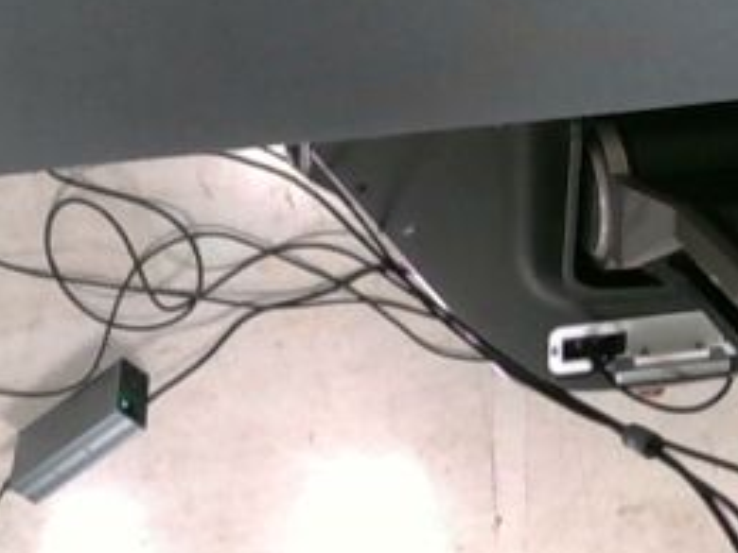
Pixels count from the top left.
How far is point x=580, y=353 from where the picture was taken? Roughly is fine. 1.06 m
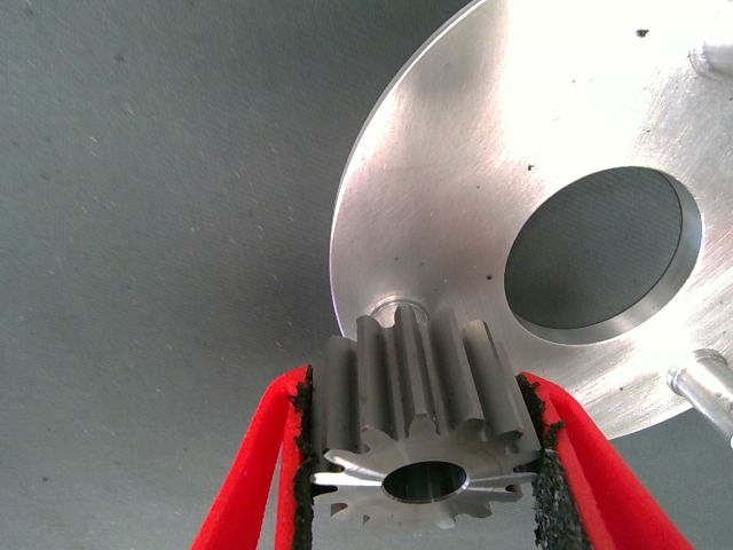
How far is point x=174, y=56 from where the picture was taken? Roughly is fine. 0.09 m
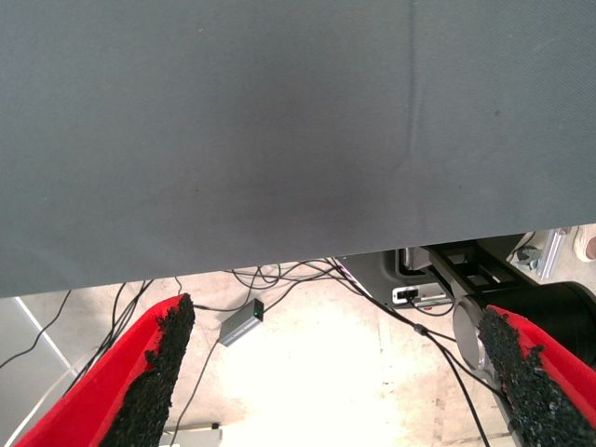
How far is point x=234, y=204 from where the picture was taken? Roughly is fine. 0.22 m
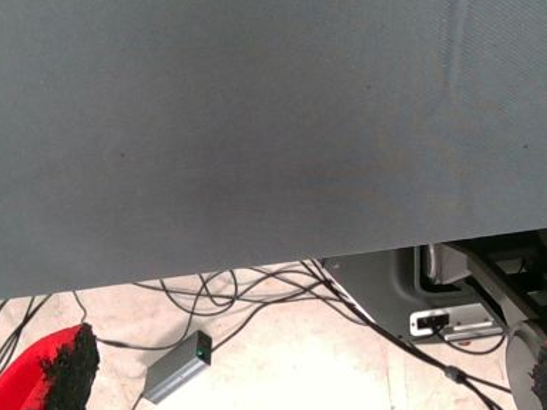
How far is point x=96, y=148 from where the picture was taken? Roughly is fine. 0.21 m
